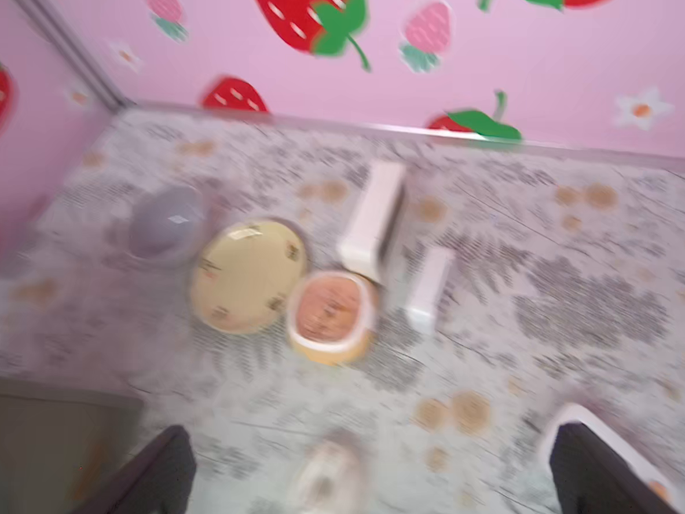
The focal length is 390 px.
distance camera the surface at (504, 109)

Roughly 52.6 cm from the viewpoint.

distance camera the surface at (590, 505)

Roughly 8.0 cm from the viewpoint.

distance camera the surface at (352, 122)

Roughly 64.1 cm from the viewpoint.

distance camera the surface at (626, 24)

Roughly 38.4 cm from the viewpoint.

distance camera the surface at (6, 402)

Roughly 32.3 cm from the viewpoint.

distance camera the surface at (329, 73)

Roughly 58.9 cm from the viewpoint.

